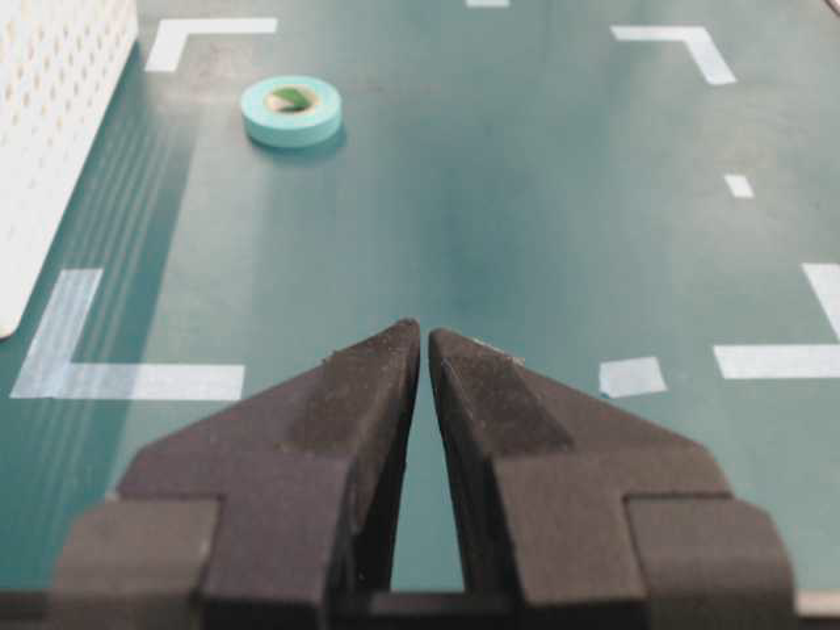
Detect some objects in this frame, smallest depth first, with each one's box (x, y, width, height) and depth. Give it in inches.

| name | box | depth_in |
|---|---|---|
| white perforated plastic basket | [0, 0, 138, 337] | 15.0 |
| teal tape roll | [240, 76, 101, 72] | 17.3 |

